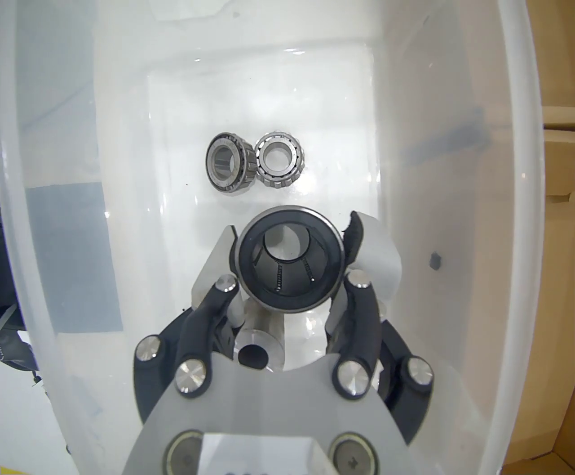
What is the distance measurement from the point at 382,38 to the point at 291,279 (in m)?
0.168

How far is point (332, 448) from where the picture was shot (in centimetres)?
4.6

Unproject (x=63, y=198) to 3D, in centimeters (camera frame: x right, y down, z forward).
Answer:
(-18.0, -2.5, 16.6)

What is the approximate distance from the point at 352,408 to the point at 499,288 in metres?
0.072

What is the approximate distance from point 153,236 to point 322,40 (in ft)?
0.632

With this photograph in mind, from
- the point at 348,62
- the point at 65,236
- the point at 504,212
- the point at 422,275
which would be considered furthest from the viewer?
the point at 65,236

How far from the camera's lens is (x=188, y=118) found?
6.21 inches

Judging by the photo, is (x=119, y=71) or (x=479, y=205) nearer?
(x=479, y=205)

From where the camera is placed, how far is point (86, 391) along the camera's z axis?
0.187 metres

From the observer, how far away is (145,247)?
0.169m

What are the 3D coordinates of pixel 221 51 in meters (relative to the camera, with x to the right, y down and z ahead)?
(-0.044, -0.130, 0.151)

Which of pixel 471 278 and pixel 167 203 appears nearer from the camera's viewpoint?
pixel 471 278

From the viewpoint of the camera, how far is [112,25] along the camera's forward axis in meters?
0.121

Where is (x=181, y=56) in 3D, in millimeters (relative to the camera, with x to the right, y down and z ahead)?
(-74, -128, 151)

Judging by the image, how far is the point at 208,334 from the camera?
0.070 meters

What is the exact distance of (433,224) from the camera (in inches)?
4.30

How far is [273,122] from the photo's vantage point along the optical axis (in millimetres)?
156

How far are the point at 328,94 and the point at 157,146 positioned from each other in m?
0.134

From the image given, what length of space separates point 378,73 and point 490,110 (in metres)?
0.099

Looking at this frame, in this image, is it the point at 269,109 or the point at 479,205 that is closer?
the point at 479,205

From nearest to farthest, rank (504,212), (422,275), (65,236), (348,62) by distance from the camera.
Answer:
(504,212), (422,275), (348,62), (65,236)

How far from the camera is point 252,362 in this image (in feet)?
0.412

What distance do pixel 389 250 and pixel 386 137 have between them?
0.094 m
